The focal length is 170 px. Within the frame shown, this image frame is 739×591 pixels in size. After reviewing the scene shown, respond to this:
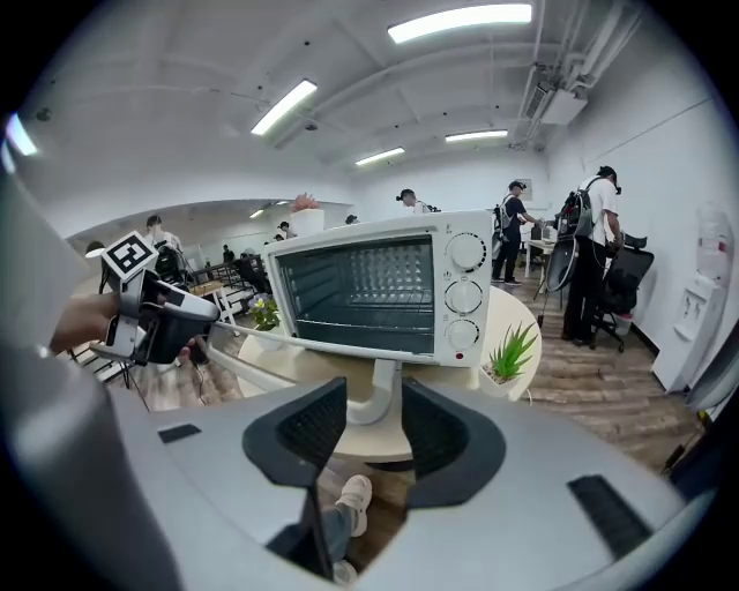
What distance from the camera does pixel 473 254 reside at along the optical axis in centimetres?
20.5

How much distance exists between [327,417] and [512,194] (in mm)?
3538

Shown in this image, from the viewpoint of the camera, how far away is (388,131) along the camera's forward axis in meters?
3.041

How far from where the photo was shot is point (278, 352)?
423 mm

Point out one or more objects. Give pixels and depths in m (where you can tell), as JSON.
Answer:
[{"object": "toaster oven", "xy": [380, 289], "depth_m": 0.560}, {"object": "green plant", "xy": [510, 353], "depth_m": 0.193}, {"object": "handle bar", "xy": [254, 363]}]

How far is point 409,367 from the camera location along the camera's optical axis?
0.324 meters

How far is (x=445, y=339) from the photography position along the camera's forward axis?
265 millimetres

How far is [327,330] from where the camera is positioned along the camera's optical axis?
37.6 centimetres

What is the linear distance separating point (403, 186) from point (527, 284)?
394.1 cm

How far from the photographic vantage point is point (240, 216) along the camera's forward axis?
3878 millimetres

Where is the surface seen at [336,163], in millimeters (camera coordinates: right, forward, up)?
(-1046, 4154, 3616)

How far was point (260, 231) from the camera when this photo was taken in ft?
14.594

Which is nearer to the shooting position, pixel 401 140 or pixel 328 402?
pixel 328 402

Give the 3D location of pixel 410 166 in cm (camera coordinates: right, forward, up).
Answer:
(100.6, 417.5, 350.4)

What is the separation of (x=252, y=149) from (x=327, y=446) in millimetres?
4500

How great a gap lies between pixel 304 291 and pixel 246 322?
2893 mm

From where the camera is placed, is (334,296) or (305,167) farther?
(305,167)

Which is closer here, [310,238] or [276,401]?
[276,401]
